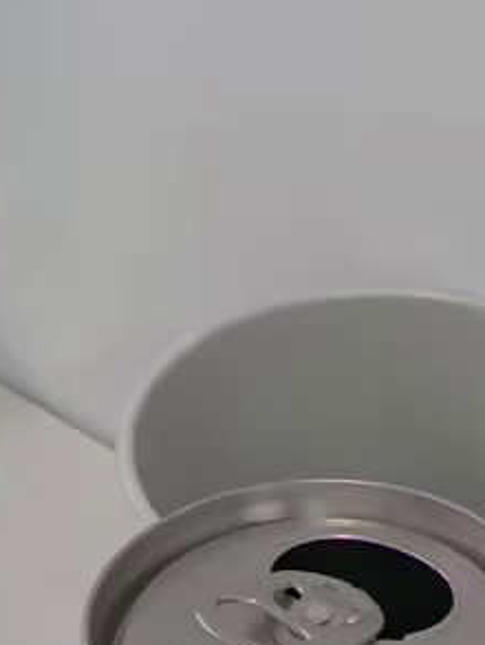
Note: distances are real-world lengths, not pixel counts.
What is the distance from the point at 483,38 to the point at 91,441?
456 millimetres

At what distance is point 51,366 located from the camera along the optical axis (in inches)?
27.29

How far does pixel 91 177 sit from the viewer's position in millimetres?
555

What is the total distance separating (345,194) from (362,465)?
0.14 meters

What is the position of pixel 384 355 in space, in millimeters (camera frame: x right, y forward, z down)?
(67, 407, 16)

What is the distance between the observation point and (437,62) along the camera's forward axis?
364 millimetres

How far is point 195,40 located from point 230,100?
0.115ft

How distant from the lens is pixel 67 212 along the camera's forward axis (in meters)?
0.59

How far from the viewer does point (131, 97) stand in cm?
49.9

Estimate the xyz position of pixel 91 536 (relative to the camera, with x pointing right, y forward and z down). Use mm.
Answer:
(-103, 598, 147)

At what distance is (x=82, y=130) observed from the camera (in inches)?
21.36

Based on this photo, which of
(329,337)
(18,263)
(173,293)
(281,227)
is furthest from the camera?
(18,263)

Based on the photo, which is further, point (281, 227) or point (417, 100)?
point (281, 227)

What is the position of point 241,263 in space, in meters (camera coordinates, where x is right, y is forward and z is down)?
(0.000, 0.497, -0.033)

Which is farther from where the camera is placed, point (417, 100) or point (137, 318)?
point (137, 318)

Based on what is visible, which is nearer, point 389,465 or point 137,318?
point 389,465

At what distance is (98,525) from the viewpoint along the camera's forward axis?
0.61m

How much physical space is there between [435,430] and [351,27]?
190mm

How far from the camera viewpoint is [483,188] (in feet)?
1.22

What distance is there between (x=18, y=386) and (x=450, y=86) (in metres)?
0.49

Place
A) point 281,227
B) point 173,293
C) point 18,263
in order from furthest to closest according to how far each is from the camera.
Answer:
point 18,263
point 173,293
point 281,227

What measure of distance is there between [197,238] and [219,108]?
3.35 inches

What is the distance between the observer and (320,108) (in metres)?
0.41
